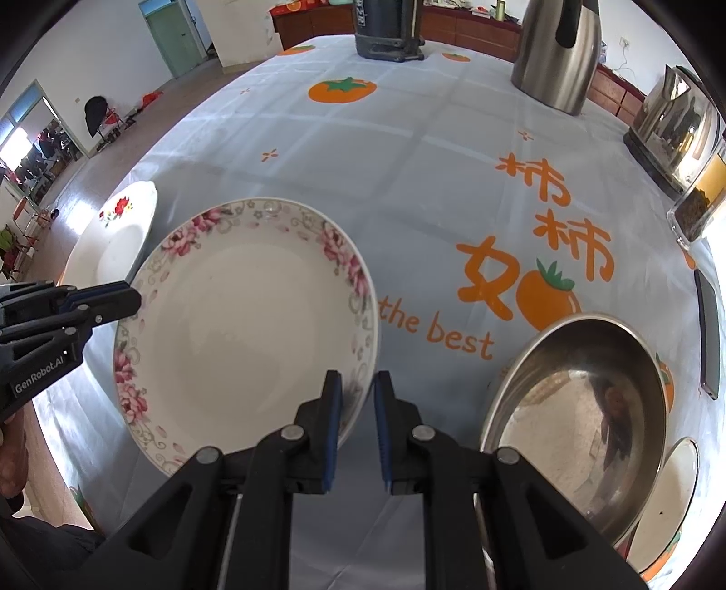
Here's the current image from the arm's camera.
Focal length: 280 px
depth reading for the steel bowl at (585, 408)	11.4 centimetres
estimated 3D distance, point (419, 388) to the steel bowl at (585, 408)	10.6 centimetres
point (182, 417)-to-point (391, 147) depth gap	7.9 centimetres
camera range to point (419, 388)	14.6 centimetres
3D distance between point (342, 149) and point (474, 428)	24.4 centimetres
